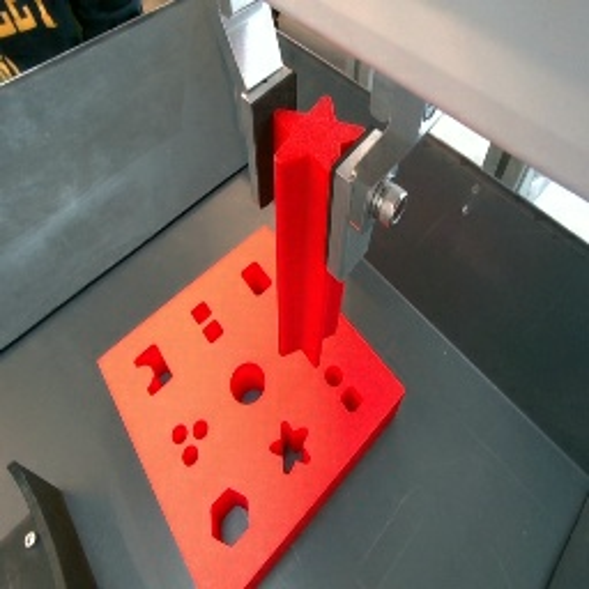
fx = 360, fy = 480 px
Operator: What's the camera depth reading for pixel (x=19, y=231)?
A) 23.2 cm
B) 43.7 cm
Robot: B) 43.7 cm
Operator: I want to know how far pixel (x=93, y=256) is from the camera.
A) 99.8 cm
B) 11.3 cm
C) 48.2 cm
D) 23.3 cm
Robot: C) 48.2 cm
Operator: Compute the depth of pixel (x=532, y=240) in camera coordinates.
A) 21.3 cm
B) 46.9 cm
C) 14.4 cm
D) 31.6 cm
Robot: D) 31.6 cm
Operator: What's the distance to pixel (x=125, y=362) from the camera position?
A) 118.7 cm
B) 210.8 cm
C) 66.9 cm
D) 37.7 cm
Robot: D) 37.7 cm
